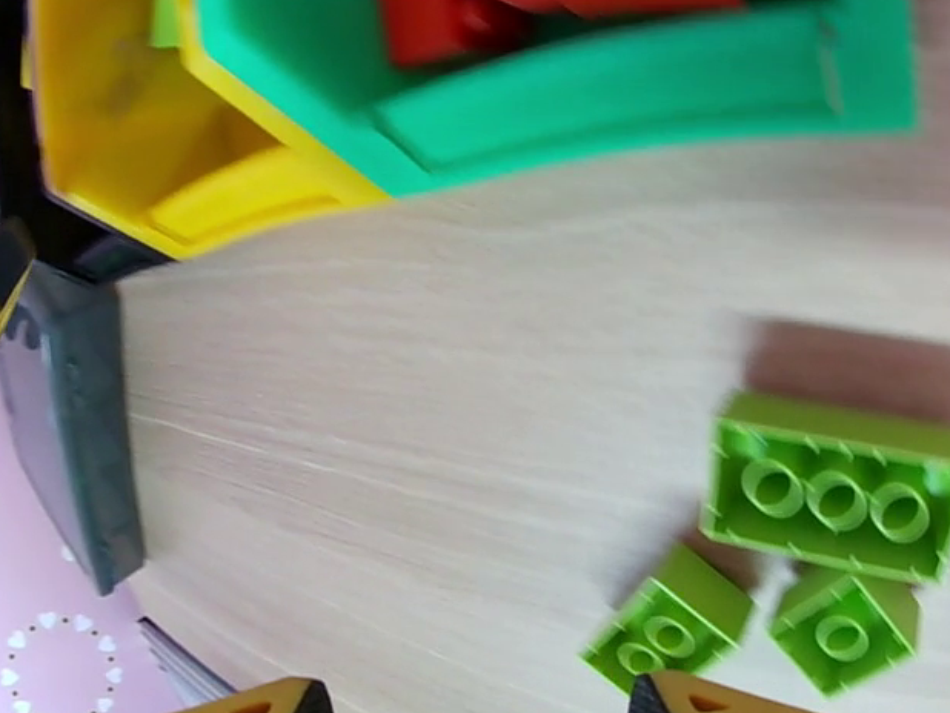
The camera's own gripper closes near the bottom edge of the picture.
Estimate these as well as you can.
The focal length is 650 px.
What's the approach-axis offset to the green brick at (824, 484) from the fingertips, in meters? 0.05
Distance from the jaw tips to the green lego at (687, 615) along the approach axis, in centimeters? 6
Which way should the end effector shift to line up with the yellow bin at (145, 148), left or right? left
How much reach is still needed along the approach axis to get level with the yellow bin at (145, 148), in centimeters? 16
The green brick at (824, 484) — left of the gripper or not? no
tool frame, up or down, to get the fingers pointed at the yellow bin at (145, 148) up
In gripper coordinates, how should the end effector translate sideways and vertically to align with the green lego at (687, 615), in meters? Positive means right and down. (0.06, 0.05)
